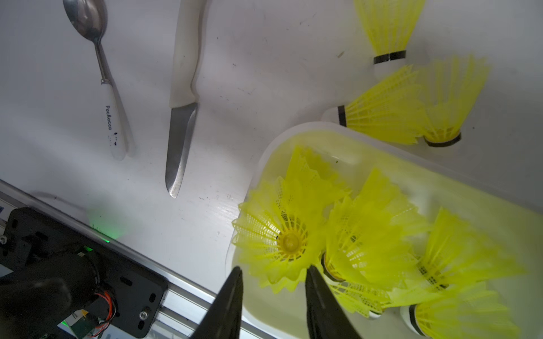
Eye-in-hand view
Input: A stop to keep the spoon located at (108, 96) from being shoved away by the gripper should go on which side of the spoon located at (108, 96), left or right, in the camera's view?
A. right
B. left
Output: B. left
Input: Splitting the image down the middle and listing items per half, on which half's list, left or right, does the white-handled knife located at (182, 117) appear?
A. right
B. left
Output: B. left
